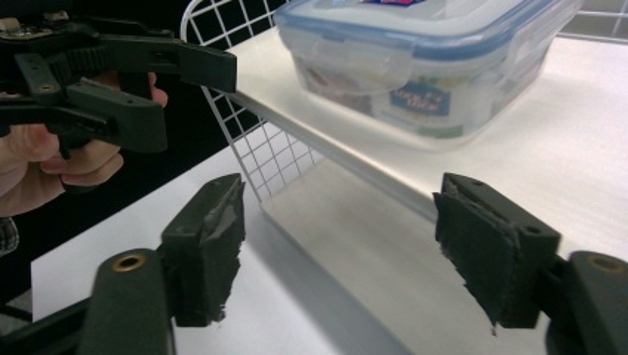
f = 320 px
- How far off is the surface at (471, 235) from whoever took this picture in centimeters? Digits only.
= 8.1
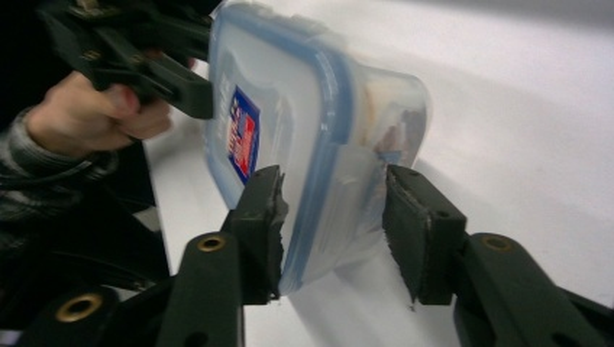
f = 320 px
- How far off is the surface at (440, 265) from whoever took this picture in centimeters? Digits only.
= 7.3
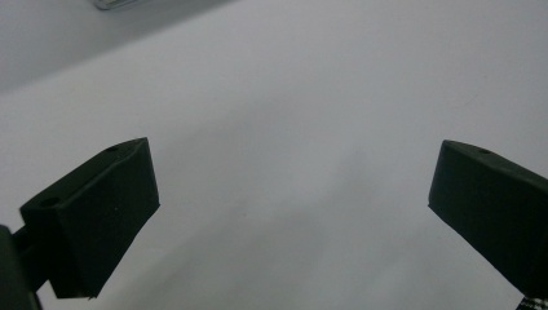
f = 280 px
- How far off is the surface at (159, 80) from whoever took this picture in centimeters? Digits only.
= 17.4
